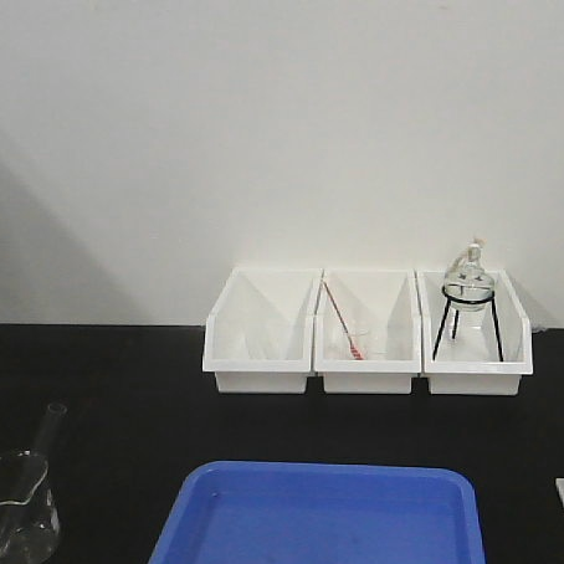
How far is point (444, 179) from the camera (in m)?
0.989
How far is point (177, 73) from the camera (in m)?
0.936
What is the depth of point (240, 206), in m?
1.010
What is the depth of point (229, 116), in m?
0.956
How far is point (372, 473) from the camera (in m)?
0.721
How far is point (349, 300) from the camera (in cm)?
106.8
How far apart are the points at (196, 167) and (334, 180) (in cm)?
22.4
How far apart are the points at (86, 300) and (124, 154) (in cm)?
28.3
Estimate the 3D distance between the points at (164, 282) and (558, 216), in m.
0.683
